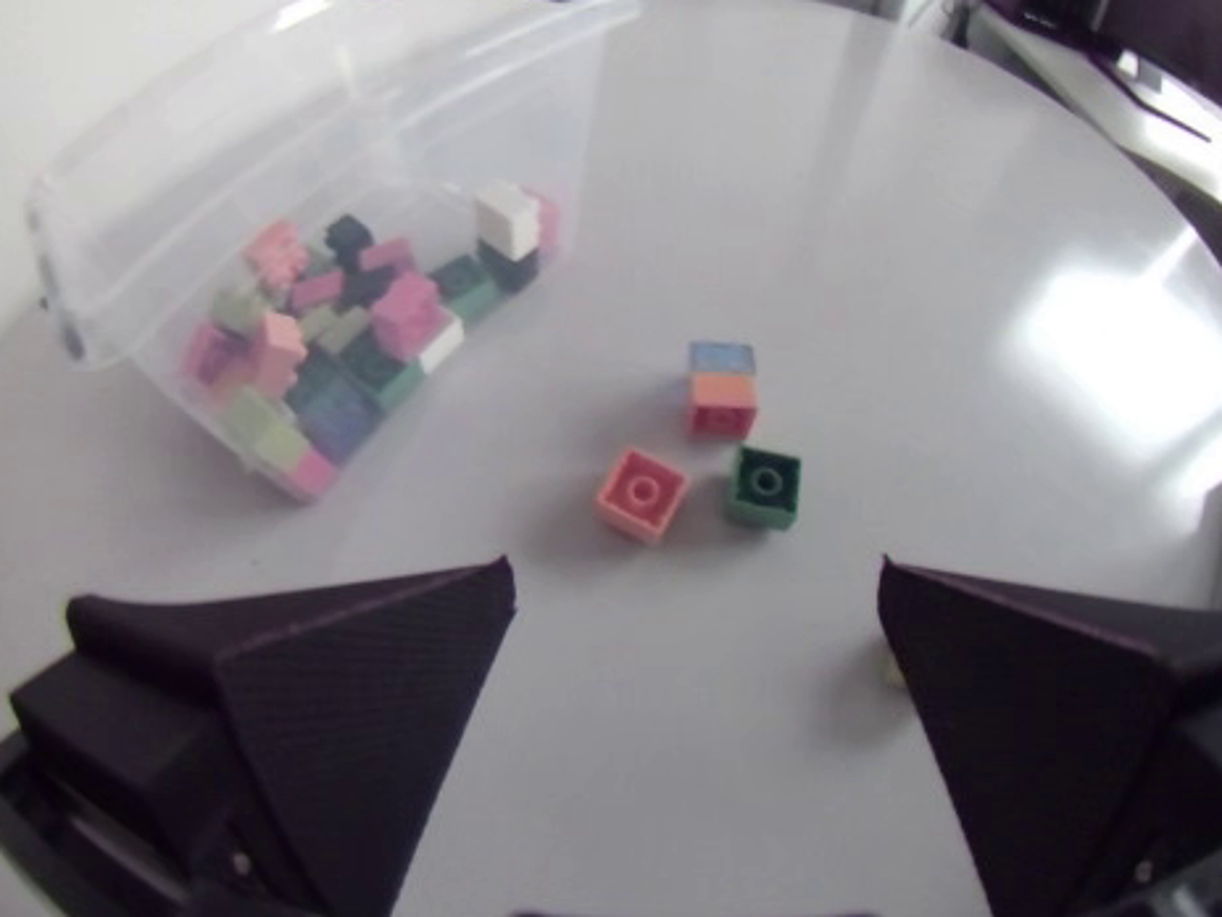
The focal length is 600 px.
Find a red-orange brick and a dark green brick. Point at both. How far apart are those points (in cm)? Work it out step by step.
Red-orange brick: pixel (641, 491), depth: about 27.1 cm
Dark green brick: pixel (765, 483), depth: about 28.1 cm
Gap across the image: about 5.8 cm
Depth gap = 28.1 - 27.1 = 1.0 cm
Total distance = sqrt(gap across the image^2 + depth gap^2) = sqrt(5.8^2 + 1.0^2) = 5.9 cm
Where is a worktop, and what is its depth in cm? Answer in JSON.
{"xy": [1009, 309], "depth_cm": 39.8}
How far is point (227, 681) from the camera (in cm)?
3.8
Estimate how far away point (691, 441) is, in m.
0.305
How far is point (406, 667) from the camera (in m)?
0.067
